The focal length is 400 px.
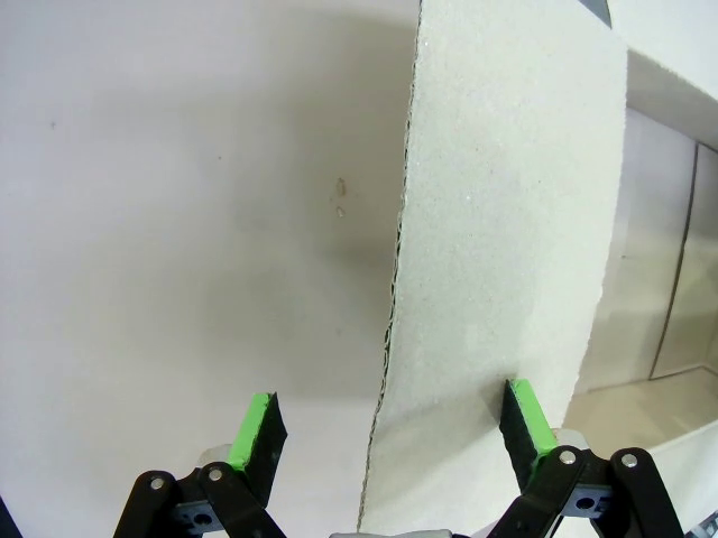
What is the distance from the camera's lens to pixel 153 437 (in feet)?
0.842

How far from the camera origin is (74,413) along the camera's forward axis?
0.780 feet

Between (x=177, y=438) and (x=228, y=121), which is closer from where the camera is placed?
(x=228, y=121)

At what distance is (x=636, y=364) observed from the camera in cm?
33.4

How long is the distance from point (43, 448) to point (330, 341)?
0.863ft

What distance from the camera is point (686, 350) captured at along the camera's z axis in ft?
1.149

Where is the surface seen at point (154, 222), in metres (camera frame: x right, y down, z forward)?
(-0.127, -0.040, 0.217)

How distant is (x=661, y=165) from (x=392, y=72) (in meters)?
0.248

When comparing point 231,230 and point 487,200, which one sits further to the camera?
point 231,230

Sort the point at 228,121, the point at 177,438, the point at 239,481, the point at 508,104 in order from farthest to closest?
the point at 177,438, the point at 228,121, the point at 508,104, the point at 239,481

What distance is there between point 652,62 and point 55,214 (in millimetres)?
357

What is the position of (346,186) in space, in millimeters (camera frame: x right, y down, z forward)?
(-12, -61, 236)

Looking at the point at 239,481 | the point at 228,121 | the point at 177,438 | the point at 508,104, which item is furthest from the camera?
the point at 177,438

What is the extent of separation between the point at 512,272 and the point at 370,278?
0.130 meters

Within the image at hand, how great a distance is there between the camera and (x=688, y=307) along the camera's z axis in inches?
13.05

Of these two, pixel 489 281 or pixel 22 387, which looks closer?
pixel 489 281

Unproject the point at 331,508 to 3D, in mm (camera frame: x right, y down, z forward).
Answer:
(-30, 187, 311)

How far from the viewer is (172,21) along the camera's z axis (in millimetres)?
183

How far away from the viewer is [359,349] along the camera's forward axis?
10.61 inches

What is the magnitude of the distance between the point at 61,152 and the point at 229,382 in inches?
7.41

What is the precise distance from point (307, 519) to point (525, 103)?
340mm

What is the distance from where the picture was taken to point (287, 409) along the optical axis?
0.272 m

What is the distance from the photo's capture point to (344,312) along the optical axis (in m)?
0.260
